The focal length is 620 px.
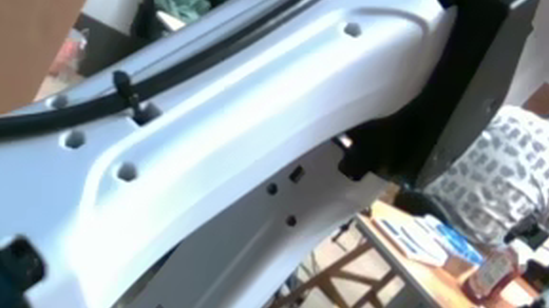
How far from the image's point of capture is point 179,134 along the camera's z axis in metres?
0.185

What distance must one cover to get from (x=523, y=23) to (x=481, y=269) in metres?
1.644

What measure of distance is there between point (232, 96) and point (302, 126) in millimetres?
29

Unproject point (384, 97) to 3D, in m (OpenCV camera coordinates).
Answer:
(0.039, -0.020, 0.242)

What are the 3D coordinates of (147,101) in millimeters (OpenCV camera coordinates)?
(-40, -16, 189)

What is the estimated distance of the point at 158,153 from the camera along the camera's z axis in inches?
7.08

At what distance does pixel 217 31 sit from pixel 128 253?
0.086 m

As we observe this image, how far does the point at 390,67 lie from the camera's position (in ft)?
0.771

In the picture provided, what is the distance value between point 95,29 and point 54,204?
3.324 metres

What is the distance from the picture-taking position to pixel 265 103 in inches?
7.89

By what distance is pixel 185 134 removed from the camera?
0.609 feet

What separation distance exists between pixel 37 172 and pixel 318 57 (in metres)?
0.100

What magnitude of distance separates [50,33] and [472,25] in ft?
2.137

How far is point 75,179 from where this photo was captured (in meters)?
0.166

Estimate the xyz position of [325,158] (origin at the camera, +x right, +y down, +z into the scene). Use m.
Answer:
(0.023, 0.003, 0.309)

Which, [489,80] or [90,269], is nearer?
[90,269]

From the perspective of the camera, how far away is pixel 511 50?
0.260 metres

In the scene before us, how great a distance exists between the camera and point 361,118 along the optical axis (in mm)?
238

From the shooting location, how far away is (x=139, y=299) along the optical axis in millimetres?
334
